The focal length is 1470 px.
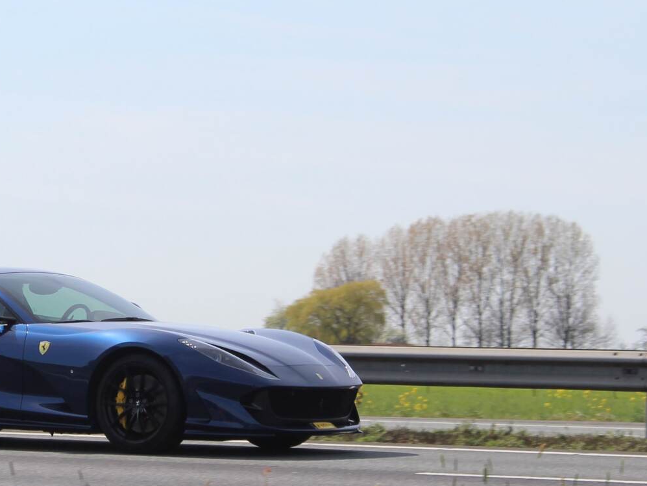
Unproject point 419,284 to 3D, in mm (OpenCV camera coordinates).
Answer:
(3036, 1335, 47514)

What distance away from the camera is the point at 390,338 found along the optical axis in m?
27.7

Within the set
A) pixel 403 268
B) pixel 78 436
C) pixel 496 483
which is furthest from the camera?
pixel 403 268

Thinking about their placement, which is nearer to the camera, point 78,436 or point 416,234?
point 78,436

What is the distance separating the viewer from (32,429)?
1100 centimetres

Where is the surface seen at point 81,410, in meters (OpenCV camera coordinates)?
(-1.84, 1.27, 11.01)

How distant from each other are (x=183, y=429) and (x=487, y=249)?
37.6 metres

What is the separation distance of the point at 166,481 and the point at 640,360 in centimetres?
624

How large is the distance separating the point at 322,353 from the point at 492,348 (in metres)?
3.73

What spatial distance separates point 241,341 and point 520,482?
2.35 m

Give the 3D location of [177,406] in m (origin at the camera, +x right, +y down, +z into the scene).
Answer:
(-1.07, 1.20, 10.74)

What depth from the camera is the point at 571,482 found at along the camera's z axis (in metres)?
10.00

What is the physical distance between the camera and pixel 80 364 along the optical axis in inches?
432

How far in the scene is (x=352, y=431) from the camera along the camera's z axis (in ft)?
37.6

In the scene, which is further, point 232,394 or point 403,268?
point 403,268

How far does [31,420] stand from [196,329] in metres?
1.45

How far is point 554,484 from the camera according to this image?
9903 millimetres

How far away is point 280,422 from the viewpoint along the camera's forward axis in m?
10.7

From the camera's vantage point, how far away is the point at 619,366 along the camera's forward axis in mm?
14174

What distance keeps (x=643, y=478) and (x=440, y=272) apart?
3653 centimetres

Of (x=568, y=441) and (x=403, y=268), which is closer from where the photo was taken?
(x=568, y=441)

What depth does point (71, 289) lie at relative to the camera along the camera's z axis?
12.1 m

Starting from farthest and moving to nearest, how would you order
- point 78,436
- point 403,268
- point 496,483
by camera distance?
point 403,268 > point 78,436 > point 496,483
